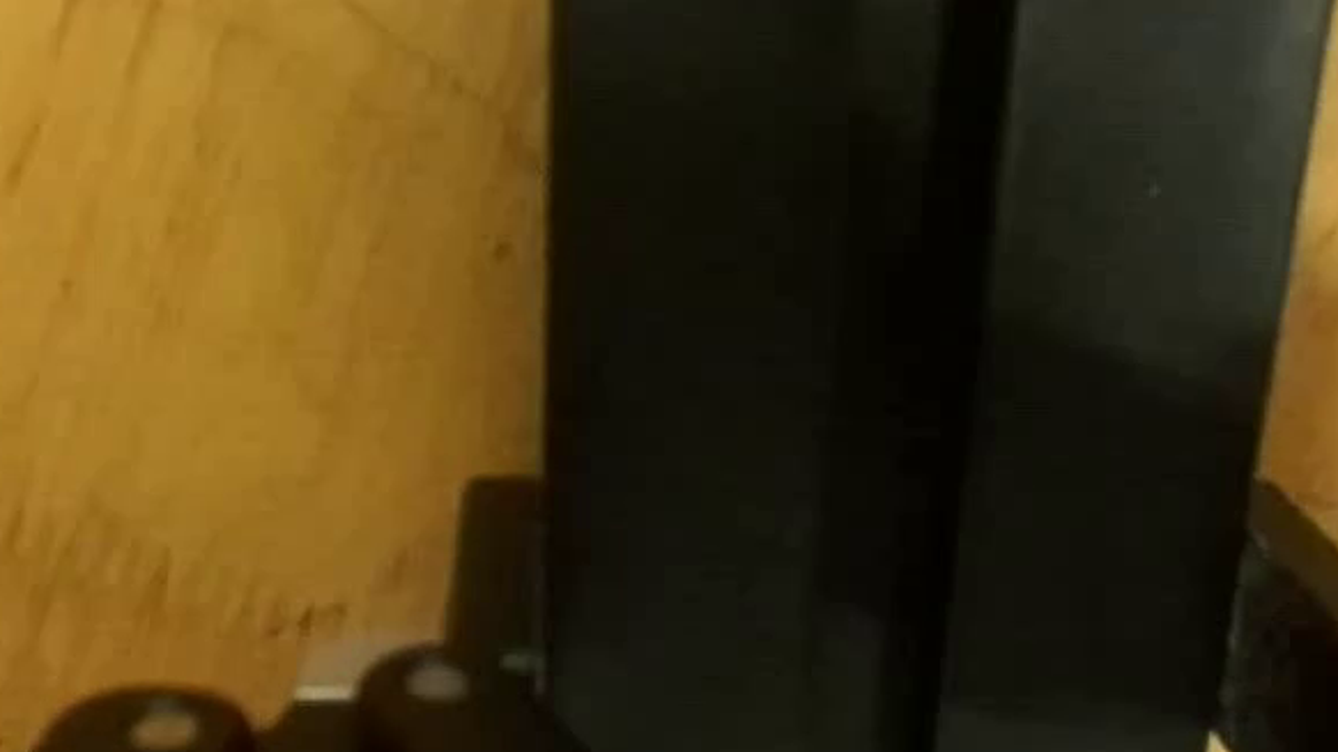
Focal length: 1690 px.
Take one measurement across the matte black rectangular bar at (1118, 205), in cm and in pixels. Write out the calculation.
Physical span: about 2.5 cm
Endpoints: (998, 192), (1293, 224)
Span in the image = sqrt((1293 - 998)^2 + (224 - 192)^2) = 297 px
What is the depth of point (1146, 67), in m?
0.136
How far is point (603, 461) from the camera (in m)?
0.150
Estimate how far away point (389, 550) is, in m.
0.179
